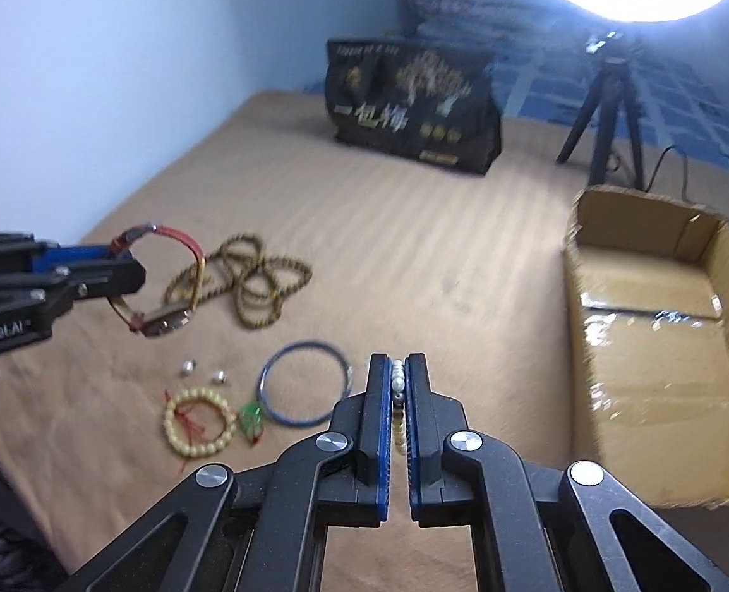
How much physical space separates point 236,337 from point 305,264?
0.093 metres

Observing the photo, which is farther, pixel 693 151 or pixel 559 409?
pixel 693 151

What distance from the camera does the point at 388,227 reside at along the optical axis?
378mm

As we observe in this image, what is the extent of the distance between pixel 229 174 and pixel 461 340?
0.388m

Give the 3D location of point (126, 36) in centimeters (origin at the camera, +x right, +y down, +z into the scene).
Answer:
(-35.9, -36.2, 39.2)

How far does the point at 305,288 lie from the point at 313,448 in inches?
10.42

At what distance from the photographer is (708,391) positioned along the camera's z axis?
0.201 meters

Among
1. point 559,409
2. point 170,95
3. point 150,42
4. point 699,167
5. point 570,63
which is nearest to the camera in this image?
point 559,409

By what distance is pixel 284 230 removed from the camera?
1.300 feet

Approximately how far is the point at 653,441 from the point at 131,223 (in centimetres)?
59.8

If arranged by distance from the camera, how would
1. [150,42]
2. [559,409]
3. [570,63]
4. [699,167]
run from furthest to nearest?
[570,63], [150,42], [699,167], [559,409]

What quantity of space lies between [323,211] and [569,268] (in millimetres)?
255

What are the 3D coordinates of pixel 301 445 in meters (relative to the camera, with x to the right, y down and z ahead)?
(-0.014, 0.033, 0.081)

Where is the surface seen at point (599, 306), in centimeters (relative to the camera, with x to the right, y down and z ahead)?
(18.7, 1.1, 27.1)

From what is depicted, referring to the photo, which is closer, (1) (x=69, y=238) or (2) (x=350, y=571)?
(2) (x=350, y=571)

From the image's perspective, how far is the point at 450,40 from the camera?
3.082 ft

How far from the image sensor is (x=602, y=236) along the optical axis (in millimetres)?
305

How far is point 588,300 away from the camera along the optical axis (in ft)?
0.906

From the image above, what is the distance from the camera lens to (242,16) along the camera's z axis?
549mm

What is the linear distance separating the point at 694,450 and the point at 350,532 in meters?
0.232

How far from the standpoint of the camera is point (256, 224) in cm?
40.9

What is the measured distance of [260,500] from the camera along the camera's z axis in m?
0.069

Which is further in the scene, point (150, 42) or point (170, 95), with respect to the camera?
point (170, 95)
